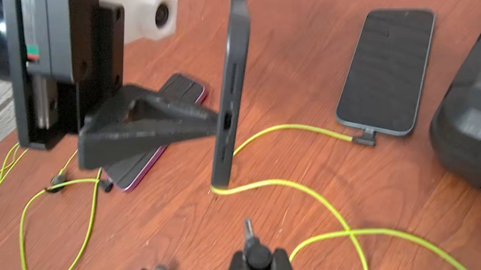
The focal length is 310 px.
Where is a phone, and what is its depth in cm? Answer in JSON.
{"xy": [379, 100], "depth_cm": 28.9}
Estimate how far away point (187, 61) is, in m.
0.44
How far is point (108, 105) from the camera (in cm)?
17.0
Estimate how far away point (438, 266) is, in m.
0.21
